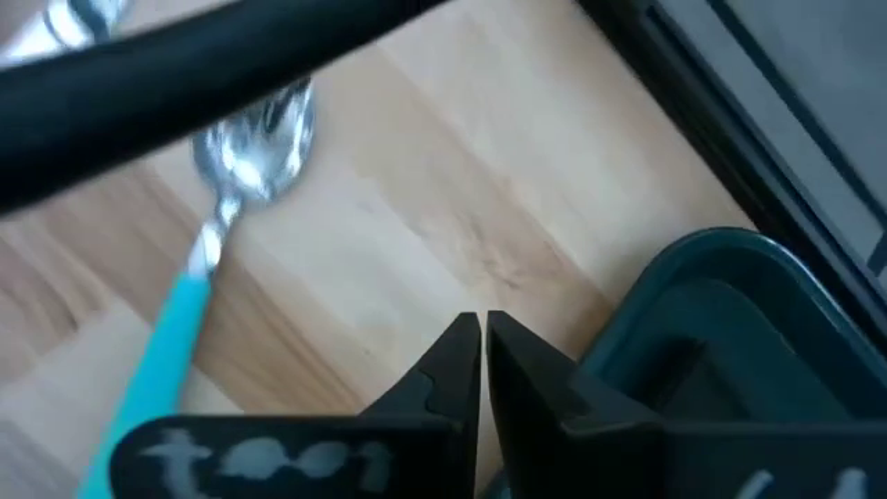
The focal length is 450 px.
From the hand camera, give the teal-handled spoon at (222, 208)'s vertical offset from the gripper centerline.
1.7cm up.
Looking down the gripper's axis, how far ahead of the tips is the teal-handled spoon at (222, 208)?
5.6cm.
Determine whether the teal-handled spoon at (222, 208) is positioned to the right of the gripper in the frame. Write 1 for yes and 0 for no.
0
